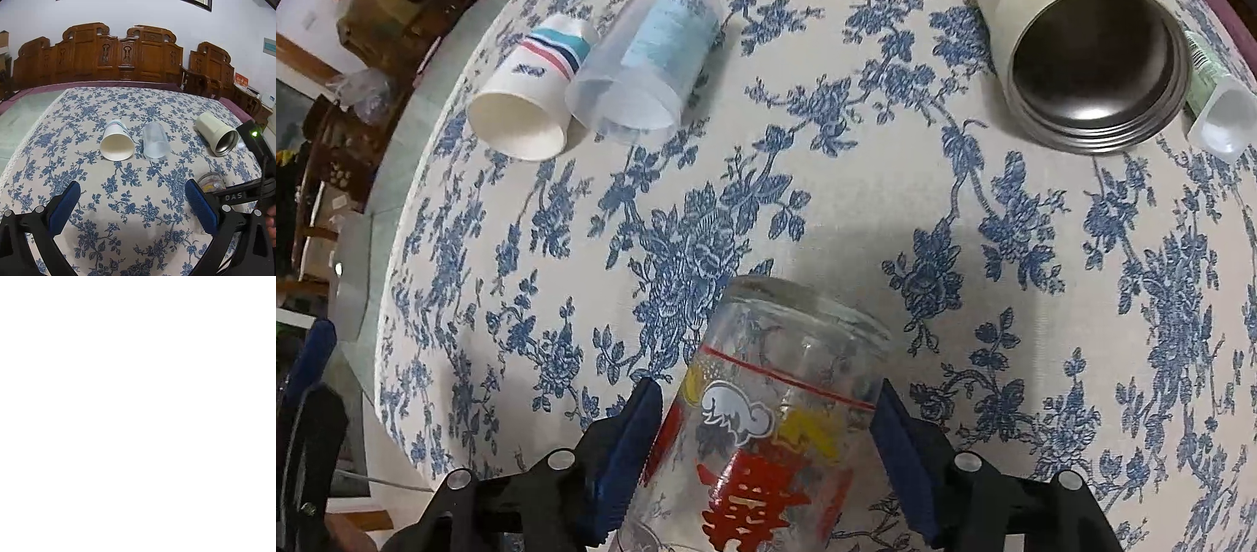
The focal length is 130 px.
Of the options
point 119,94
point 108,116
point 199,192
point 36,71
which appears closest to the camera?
point 199,192

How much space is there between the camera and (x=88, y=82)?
1133 millimetres

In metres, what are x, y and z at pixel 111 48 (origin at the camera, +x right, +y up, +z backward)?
(-0.260, 0.927, -1.090)

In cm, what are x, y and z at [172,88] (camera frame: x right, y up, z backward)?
(33.5, 47.3, -115.7)

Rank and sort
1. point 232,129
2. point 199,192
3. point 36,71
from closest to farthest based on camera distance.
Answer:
point 199,192 < point 232,129 < point 36,71

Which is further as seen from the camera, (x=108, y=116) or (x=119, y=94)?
(x=119, y=94)

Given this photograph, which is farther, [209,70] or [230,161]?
[209,70]

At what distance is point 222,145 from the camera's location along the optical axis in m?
0.34

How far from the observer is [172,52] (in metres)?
1.16

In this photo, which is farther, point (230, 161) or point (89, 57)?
point (89, 57)

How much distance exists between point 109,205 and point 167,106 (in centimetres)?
46.2

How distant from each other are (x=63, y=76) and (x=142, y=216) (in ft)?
4.90

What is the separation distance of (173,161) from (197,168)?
64mm

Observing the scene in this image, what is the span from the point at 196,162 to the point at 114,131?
0.699ft

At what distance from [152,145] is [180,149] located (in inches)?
3.76

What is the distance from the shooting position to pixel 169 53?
1.16 metres

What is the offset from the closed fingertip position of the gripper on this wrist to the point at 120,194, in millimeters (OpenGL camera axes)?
(-26, -61, -90)

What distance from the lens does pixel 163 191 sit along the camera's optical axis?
231 mm

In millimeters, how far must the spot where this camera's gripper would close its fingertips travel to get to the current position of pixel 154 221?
116

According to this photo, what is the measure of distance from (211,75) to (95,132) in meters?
1.57

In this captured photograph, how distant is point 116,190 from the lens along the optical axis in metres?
0.22

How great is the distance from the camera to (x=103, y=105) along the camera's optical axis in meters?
0.49

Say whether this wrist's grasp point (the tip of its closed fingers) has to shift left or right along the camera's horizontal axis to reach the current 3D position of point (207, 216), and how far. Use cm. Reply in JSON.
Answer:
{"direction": "right", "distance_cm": 5.3}

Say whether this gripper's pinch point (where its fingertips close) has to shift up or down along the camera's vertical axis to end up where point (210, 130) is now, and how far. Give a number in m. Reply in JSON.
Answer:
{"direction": "up", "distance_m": 0.065}

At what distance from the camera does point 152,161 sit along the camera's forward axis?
0.29 m

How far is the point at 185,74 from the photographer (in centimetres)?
114.0

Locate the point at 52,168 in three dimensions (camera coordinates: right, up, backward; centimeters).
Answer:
(-18.7, -6.5, -23.7)
